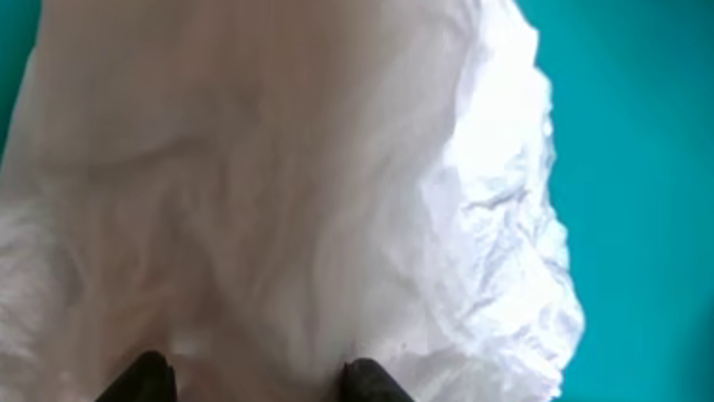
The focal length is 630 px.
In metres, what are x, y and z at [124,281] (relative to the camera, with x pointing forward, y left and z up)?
(0.100, 0.038, -0.013)

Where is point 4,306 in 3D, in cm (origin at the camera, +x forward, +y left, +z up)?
(11.1, 6.7, -2.0)

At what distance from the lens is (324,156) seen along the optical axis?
0.090 metres

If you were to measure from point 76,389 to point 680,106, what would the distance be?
124 millimetres

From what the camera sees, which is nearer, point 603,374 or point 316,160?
point 316,160

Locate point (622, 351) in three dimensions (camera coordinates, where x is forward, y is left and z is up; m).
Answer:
(0.145, -0.056, -0.032)

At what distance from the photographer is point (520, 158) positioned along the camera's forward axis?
0.337ft

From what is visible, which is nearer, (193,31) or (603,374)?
(193,31)

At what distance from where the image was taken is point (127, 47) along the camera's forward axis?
99mm

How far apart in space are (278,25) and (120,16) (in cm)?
2.9

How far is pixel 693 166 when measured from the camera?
133 mm

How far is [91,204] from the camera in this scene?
0.103 metres

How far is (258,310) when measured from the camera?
0.299 feet

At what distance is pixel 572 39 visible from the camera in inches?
4.81

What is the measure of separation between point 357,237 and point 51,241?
0.188 ft

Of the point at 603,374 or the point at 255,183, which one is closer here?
the point at 255,183

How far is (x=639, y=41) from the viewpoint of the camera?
0.406 feet

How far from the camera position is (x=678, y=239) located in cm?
13.8

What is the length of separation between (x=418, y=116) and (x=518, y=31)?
0.022 meters

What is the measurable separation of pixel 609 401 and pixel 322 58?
0.346 feet
